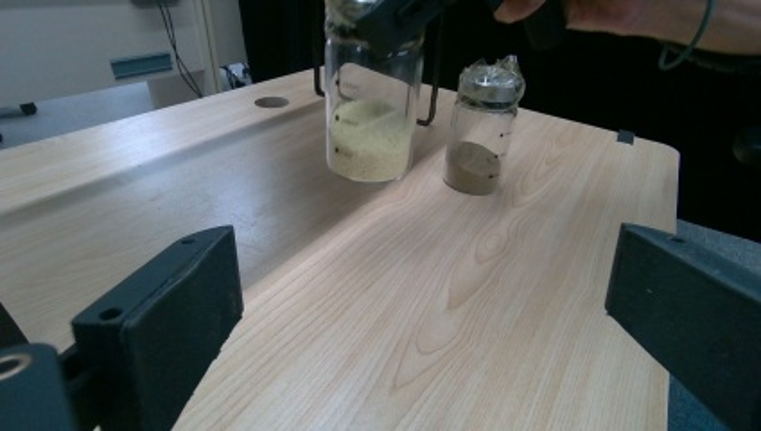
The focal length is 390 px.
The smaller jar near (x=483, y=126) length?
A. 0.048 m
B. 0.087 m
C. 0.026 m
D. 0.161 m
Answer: D
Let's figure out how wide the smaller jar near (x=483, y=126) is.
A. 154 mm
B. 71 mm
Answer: B
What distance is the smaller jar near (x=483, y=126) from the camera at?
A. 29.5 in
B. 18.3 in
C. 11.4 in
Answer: B
